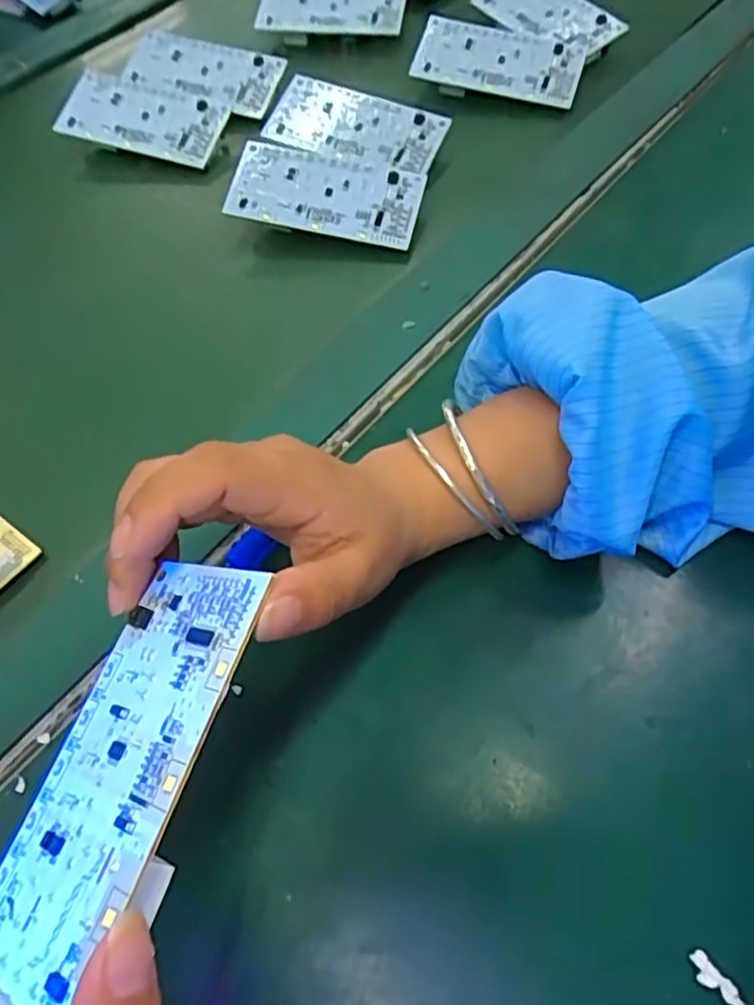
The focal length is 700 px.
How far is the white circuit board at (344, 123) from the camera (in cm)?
45.9
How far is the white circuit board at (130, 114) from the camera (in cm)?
48.4
